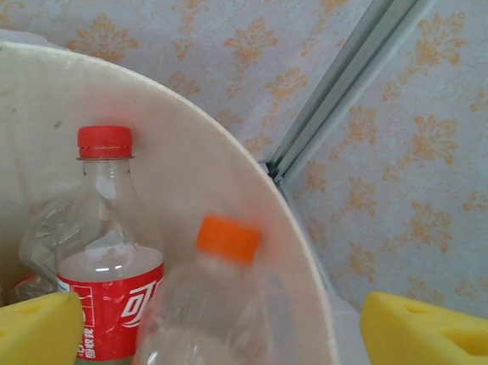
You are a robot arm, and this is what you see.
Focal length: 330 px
Could you estimate how far the red cap located at (100, 141) is from the fingertips of the gripper? Measure in inches. Roughly is fine. Just the number.
Answer: 5
Nearer to the end effector: the orange-capped bottle located at (184, 348) or the red-capped bottle located at (109, 257)?
Answer: orange-capped bottle
